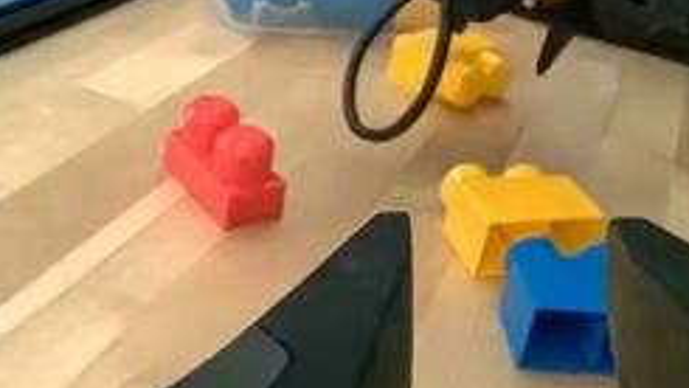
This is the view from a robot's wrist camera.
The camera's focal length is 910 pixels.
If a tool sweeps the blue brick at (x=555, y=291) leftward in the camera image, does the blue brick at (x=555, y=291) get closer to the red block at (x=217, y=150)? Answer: Yes
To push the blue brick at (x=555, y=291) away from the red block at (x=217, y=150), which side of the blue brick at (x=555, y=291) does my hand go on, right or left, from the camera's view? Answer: Left
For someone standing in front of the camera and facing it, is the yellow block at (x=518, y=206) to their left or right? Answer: Left
